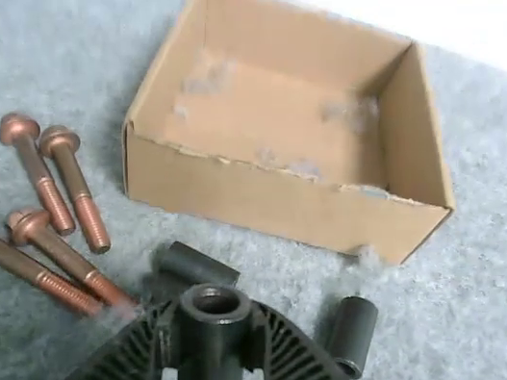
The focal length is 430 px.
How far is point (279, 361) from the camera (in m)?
0.10
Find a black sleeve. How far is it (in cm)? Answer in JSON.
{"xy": [209, 367], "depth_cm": 11.2}
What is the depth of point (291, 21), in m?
0.29
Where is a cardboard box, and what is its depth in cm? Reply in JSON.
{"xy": [255, 200], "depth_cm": 20.5}
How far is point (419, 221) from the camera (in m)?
0.20
